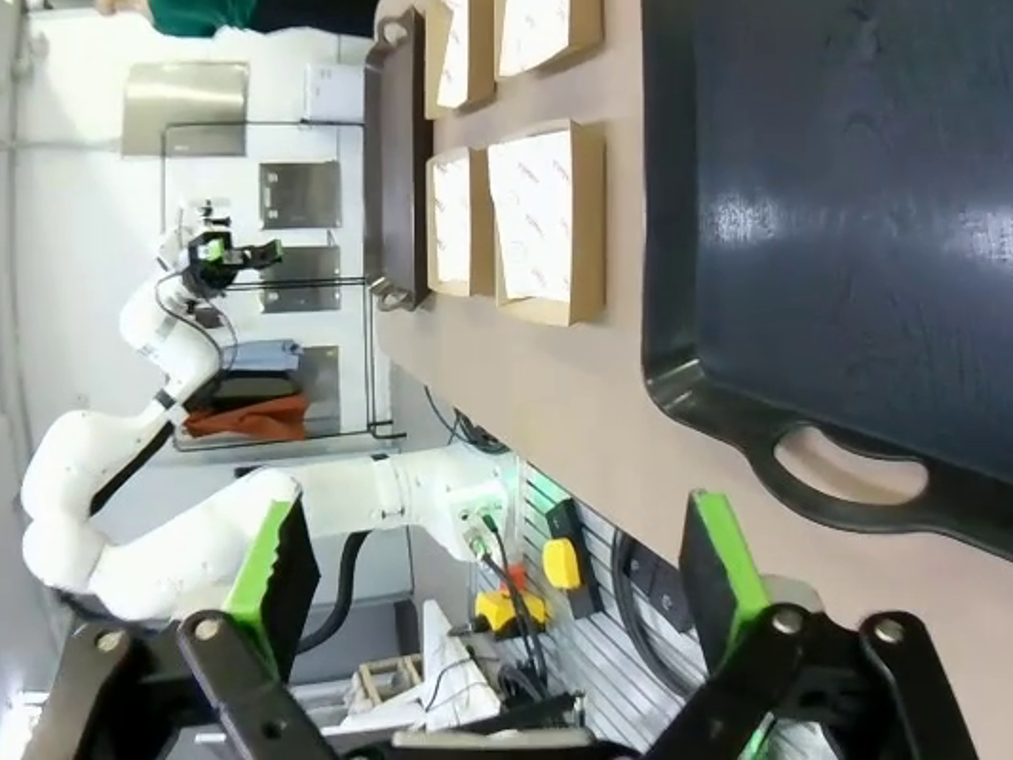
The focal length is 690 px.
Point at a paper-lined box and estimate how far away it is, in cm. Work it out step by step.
Location: (460, 198)
Edge pixels: (458, 151), (463, 295)
Apparent span = √((463 − 458)² + (295 − 151)²) = 144 px
Real span ≈ 14.3 cm
Distance = focal length × real span / apparent span = 690 × 14.3 / 144 = 68.5 cm
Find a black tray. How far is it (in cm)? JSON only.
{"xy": [865, 23], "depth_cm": 24.7}
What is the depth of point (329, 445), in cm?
427.7
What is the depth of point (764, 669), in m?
0.08
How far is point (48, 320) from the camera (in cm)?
353.0
